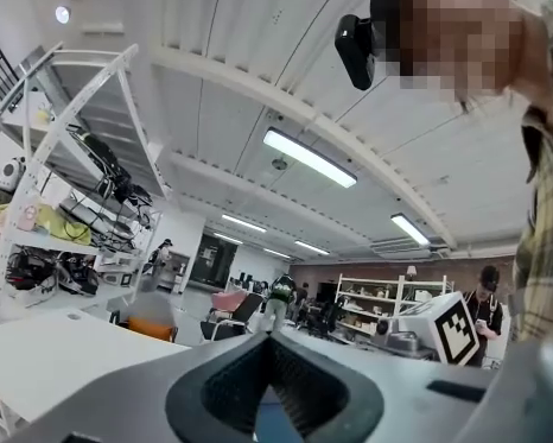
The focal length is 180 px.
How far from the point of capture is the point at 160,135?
2.262 m

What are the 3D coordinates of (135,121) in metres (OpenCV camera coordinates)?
(-0.879, -0.666, 0.887)

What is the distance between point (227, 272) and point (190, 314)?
5.224 ft

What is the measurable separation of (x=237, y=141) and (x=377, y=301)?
4483 mm

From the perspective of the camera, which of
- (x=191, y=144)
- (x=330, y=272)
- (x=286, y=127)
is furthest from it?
(x=330, y=272)

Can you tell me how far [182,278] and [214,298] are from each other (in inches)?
58.37

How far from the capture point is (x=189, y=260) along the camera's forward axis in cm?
453.6

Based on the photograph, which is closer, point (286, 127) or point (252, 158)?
point (286, 127)

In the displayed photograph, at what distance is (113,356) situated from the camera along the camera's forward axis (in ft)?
1.126

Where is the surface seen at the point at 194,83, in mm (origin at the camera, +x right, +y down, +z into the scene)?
(-874, -1548, 1620)

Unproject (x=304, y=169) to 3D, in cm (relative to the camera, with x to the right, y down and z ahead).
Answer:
(42.3, -79.3, 267.1)

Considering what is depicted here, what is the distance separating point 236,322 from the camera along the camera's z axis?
1.730 meters

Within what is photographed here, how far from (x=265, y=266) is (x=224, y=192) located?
2.359 metres

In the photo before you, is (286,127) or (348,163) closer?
(286,127)

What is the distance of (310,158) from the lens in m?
1.898

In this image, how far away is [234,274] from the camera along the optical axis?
4.620 meters

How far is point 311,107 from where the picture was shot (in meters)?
1.678

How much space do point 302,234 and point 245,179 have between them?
2.424 m

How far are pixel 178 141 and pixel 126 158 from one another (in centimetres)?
147.4

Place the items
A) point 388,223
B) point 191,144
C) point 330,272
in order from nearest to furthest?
point 191,144
point 388,223
point 330,272

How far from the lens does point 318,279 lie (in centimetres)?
520.8

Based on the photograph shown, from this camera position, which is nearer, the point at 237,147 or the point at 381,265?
the point at 237,147

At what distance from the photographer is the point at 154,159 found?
2319mm
